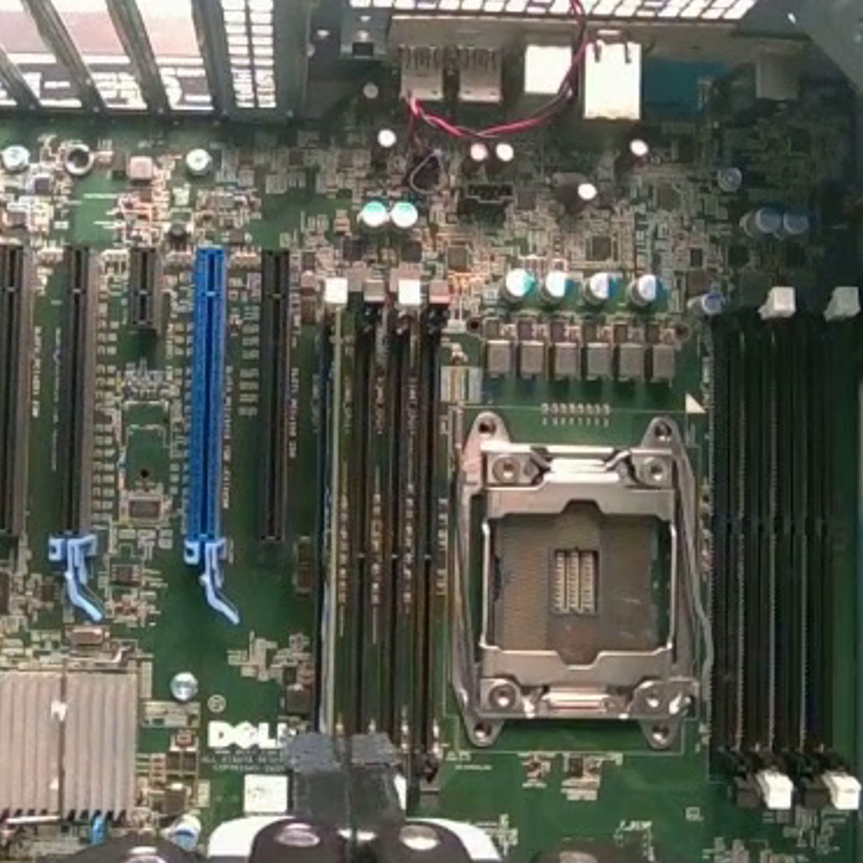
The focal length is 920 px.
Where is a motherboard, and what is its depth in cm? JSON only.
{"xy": [341, 428], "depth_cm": 29.2}
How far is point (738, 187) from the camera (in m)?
0.298
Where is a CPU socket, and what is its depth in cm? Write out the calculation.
Location: (570, 574)
Endpoints: (573, 446), (573, 717)
Size in pixels = 717 - 446 = 271 px
Actual size ≈ 8.4 cm
Depth = focal length * actual size / size in pixels = 920 * 8.4 / 271 = 28.5 cm
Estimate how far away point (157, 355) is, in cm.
29.4
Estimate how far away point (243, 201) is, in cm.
29.7
